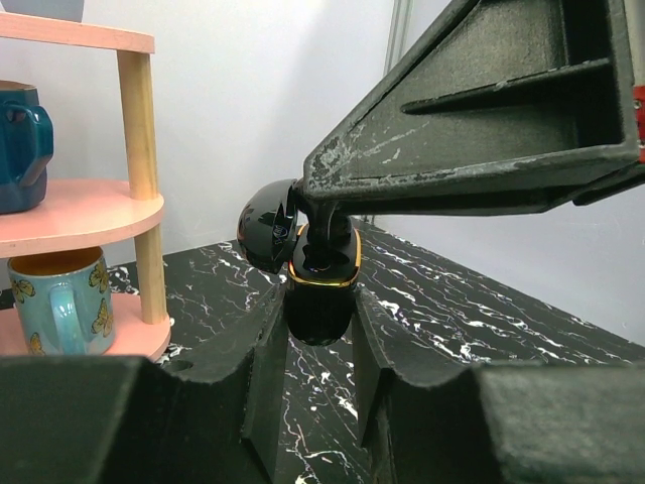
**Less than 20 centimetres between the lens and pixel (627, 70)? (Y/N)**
Y

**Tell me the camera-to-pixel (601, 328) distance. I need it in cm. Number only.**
65.9

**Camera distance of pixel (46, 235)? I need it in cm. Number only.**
33.3

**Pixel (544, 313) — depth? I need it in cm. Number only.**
68.3

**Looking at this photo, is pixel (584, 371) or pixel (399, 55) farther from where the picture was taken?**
pixel (399, 55)

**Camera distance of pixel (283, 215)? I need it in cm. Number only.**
11.7

